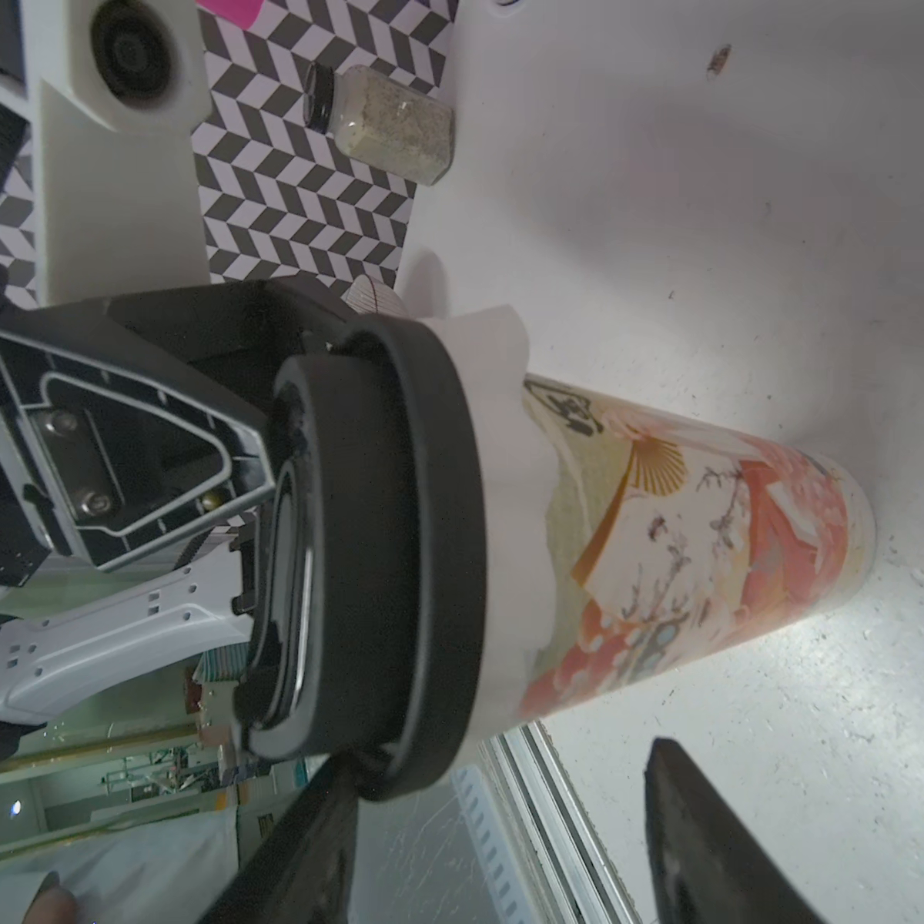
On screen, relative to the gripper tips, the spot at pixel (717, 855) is lower.
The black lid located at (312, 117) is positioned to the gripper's left.
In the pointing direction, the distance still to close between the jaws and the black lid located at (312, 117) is 38.5 cm.
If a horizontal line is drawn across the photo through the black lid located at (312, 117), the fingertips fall below it.
